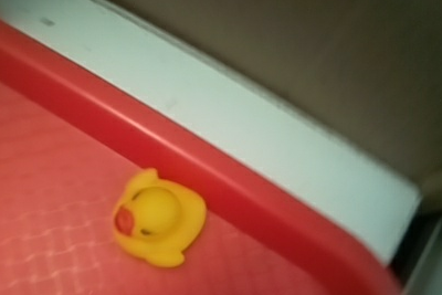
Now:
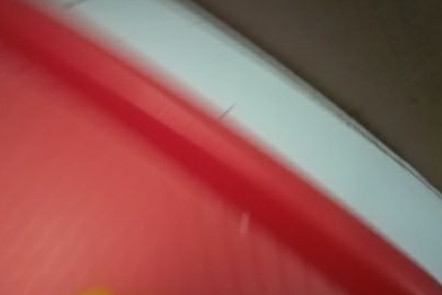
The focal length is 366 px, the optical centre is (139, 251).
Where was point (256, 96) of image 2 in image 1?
[190, 88]
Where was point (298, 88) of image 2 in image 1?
[229, 76]
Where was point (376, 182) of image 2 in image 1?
[307, 155]
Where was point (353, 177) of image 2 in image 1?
[284, 152]
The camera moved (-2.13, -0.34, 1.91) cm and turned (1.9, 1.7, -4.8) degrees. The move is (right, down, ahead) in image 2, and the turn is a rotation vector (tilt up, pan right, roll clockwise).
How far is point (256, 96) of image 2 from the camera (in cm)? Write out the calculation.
Same point in image 1: (190, 88)
Lens distortion: small
With the camera's turn undone = (190, 88) rotated by (-1.9, -1.7, 4.8) degrees = (191, 107)
Parallax in x = 191 - 256 = -65 px
Pixels from centre = 191 - 139 = 52 px
Depth = (focal length * move right - pixels from centre * move ahead) / parallax = (366 * (-2.13) - 52 * 1.91) / (-65) = (-779.58 - 99.32) / (-65) = -878.9 / (-65) = 13.5 cm
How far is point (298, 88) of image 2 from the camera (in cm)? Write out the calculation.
Same point in image 1: (229, 76)
Lens distortion: too large to triangulate
Estimated depth ≈ 13.4 cm
